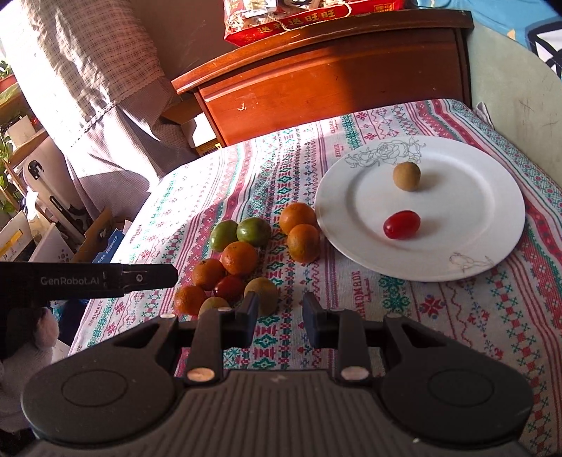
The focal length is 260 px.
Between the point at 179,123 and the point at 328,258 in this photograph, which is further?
the point at 179,123

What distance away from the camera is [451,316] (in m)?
0.139

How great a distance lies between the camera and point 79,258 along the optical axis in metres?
0.504

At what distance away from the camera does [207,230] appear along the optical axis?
0.306 m

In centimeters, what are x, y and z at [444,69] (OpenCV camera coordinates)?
(25.9, -25.8, 28.0)

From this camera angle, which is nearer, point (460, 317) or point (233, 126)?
point (460, 317)

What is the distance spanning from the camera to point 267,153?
0.386 m

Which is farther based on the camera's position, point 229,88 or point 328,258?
point 229,88

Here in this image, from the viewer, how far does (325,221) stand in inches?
8.82

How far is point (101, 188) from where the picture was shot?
0.573 m

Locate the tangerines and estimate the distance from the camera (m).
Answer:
[239, 257], 0.222 m

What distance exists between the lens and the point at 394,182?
0.243m

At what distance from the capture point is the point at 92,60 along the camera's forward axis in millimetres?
381

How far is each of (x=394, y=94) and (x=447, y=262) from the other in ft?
1.007

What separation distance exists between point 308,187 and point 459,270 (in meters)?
0.190

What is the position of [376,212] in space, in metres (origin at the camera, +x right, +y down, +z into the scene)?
(0.089, -0.021, 0.224)

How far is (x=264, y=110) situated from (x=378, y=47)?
0.212 metres

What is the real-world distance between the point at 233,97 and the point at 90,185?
1.544 ft
